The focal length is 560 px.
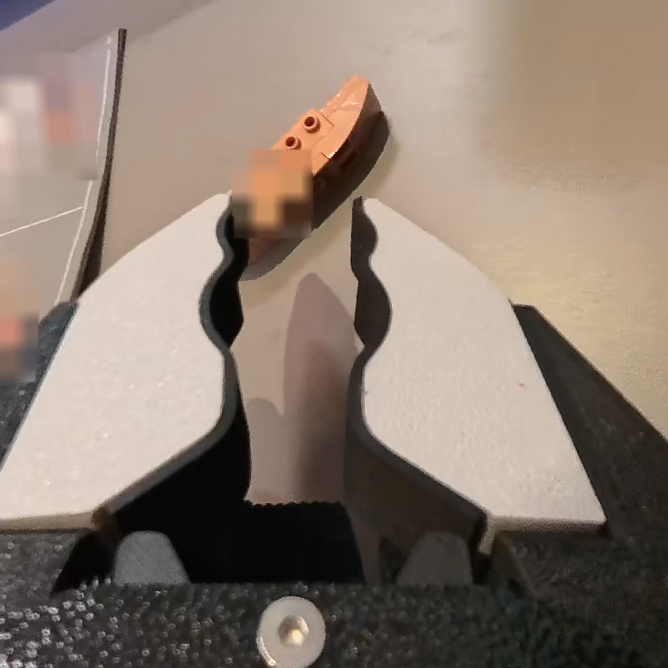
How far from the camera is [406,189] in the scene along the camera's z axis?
159 millimetres

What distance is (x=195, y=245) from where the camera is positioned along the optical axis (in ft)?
0.341

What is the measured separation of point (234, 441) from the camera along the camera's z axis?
77mm

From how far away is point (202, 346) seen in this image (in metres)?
0.084

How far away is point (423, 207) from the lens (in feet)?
0.513

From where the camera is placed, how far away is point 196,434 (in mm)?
72

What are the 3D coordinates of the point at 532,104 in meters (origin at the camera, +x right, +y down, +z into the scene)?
(0.054, -0.064, 0.149)

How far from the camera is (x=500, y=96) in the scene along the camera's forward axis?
6.03 inches

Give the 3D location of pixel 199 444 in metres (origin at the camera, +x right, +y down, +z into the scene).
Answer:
(-0.017, 0.013, 0.071)

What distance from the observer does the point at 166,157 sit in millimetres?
205

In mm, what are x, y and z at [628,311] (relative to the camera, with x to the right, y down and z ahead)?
(65, -7, 130)

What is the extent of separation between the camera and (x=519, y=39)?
0.505 ft

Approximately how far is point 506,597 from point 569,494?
0.059 ft
